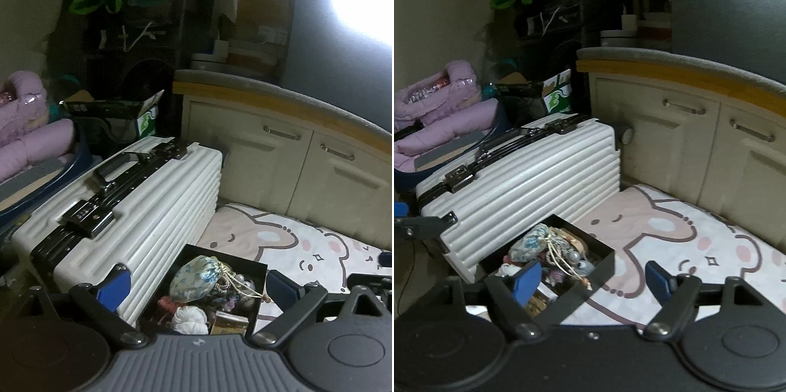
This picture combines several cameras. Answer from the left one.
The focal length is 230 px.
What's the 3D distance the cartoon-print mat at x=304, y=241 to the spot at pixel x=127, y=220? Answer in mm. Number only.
497
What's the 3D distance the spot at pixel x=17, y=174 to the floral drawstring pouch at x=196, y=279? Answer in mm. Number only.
500
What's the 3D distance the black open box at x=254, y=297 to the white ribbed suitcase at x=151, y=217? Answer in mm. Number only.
232
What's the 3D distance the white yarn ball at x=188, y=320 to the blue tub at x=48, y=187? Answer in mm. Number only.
414
